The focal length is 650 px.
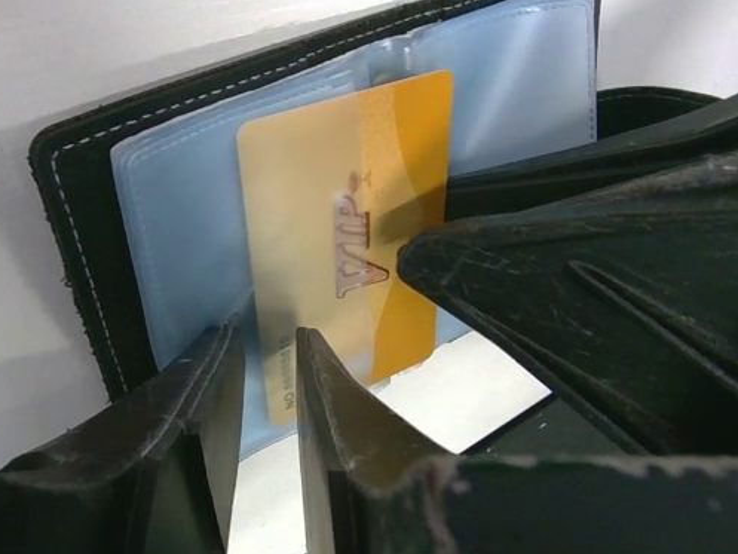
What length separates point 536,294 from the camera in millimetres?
142

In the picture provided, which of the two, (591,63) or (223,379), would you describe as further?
(591,63)

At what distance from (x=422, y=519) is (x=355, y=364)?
142mm

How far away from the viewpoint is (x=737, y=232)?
126 mm

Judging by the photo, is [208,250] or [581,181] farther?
[581,181]

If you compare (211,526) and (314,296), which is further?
(314,296)

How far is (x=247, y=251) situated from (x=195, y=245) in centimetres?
1.3

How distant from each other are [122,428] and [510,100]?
127 mm

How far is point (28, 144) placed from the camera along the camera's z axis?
4.23 inches

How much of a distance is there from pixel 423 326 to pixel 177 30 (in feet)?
0.335

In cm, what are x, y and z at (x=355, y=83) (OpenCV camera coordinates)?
(-0.3, -4.1, 13.6)

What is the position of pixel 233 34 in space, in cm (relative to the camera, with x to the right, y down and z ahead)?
(-2.7, -4.8, 12.4)

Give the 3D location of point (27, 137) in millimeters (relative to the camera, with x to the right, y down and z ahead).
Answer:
(-60, -25, 107)

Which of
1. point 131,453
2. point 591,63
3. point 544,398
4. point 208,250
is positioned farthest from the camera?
point 544,398

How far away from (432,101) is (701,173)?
56 mm

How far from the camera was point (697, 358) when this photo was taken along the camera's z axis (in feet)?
0.444

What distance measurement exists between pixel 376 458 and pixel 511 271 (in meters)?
0.076

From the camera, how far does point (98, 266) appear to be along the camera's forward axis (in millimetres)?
119

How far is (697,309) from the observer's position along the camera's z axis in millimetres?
133

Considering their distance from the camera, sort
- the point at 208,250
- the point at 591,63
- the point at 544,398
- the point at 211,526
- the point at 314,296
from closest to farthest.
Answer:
the point at 211,526 → the point at 208,250 → the point at 314,296 → the point at 591,63 → the point at 544,398

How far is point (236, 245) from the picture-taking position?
135 millimetres

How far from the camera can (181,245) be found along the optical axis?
12.7 centimetres

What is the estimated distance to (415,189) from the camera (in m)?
0.157
